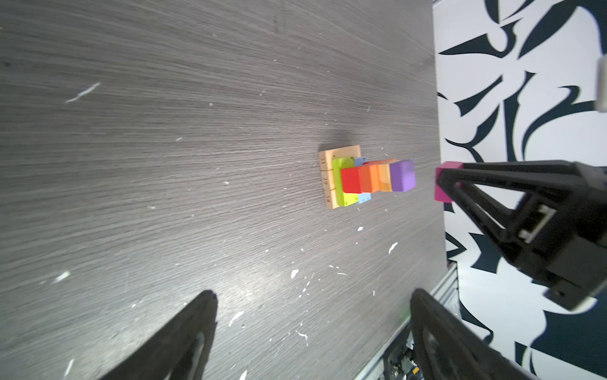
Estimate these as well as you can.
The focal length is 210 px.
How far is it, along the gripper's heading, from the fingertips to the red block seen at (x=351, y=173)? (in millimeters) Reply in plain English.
In the pointing direction, the distance still to close between the jaws and the red block seen at (x=351, y=173) is 175 millimeters.
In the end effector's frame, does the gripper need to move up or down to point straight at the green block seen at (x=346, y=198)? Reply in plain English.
In the end effector's frame, the vertical direction toward the green block seen at (x=346, y=198) is down.
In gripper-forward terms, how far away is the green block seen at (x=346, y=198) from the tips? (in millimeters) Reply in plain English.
The approach-axis offset between the TCP and the green block seen at (x=346, y=198) is 179 millimeters.
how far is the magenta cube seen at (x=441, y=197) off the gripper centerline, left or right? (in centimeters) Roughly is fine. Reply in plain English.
To be in line with the magenta cube seen at (x=441, y=197), the fingertips should slide 12 centimeters to the right.
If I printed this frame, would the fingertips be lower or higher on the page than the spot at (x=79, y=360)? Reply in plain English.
In the frame, the fingertips appear higher than the spot at (x=79, y=360).
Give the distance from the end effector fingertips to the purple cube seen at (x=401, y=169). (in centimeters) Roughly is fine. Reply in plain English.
The distance from the fingertips to the purple cube seen at (x=401, y=169) is 18 centimeters.
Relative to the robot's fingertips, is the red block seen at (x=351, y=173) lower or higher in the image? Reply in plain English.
The red block seen at (x=351, y=173) is higher in the image.
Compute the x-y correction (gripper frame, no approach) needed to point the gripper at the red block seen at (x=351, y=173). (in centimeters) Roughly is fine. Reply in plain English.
Aligning the claw with the red block seen at (x=351, y=173) in the gripper's own frame takes 5 centimeters to the right and 2 centimeters down.
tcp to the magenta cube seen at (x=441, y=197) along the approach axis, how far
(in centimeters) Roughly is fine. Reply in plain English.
The magenta cube seen at (x=441, y=197) lies ahead of the gripper tips, along the gripper axis, by 11 centimeters.
